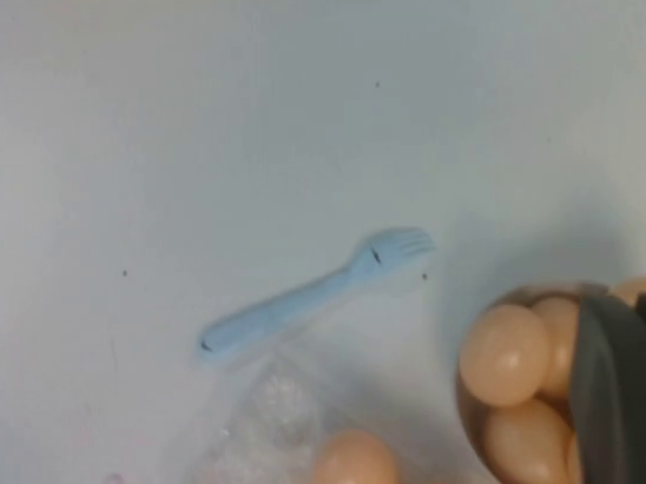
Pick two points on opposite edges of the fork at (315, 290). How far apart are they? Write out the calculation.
Physical size ≈ 15.9 cm
Endpoints: (201, 352), (425, 231)
Size in pixels = √((425 - 201)² + (352 - 231)²) = 255 px
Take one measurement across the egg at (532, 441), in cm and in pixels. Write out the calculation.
Physical size ≈ 4.1 cm
Endpoints: (483, 441), (568, 441)
Size in pixels = 568 - 483 = 85 px
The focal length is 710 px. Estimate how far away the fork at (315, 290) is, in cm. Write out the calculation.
Distance from the camera = focal length · physical size / size in pixels = 710 · 15.9 / 255 = 44.3 cm
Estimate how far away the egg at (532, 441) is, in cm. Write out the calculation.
Distance from the camera = focal length · physical size / size in pixels = 710 · 4.1 / 85 = 34.2 cm
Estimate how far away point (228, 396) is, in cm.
41.8
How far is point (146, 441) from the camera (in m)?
0.412
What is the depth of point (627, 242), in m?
0.437
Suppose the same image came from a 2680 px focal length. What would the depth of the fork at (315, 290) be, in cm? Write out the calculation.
Distance from the camera = focal length · physical size / size in pixels = 2680 · 15.9 / 255 = 167.1 cm
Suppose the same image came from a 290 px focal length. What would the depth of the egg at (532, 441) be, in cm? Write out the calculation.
Distance from the camera = focal length · physical size / size in pixels = 290 · 4.1 / 85 = 14.0 cm
